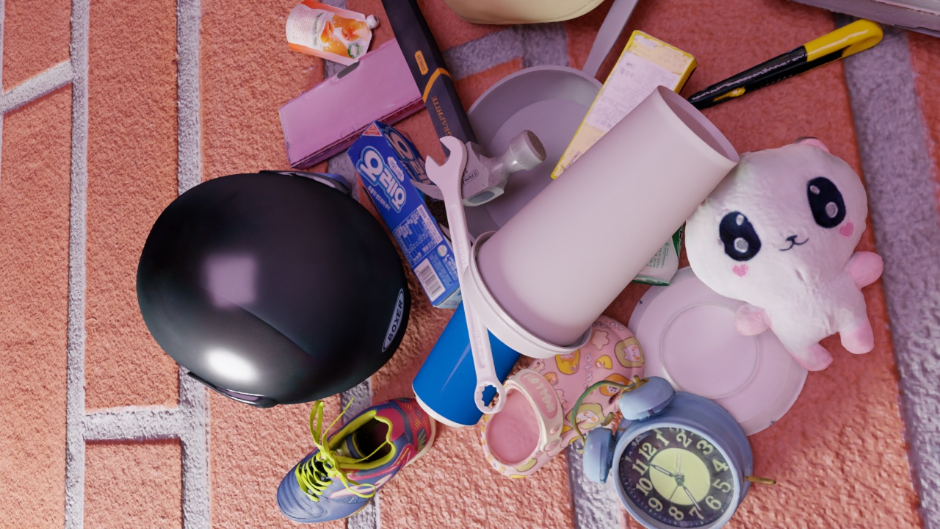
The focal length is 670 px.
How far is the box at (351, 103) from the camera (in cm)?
81.9
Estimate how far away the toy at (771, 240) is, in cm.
53.5
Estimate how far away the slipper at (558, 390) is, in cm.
63.3
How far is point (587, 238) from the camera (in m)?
0.484
